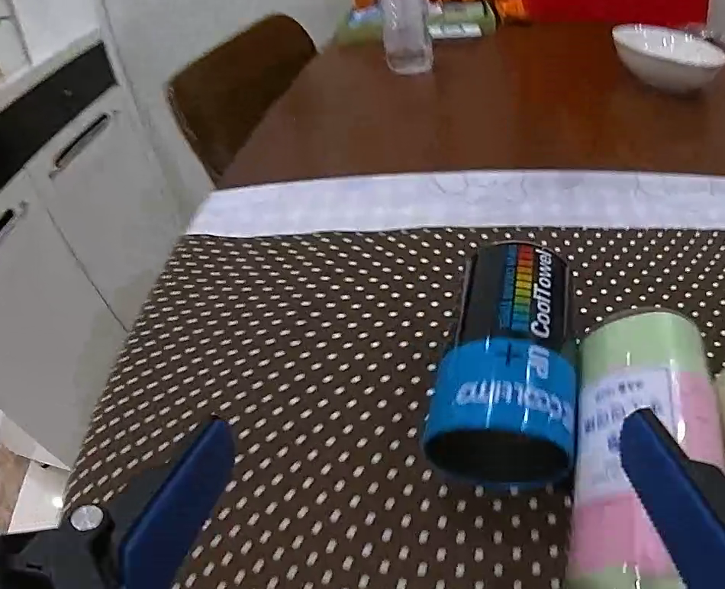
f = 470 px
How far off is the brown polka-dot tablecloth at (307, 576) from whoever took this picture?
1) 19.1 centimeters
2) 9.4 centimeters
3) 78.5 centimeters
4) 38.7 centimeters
1
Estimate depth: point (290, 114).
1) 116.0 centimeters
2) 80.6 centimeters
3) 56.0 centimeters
3
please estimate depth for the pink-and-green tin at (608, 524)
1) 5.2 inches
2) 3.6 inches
1
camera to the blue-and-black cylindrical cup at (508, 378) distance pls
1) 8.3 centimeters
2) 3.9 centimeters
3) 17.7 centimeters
3
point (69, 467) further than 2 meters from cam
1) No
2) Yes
1
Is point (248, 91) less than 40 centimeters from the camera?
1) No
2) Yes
1
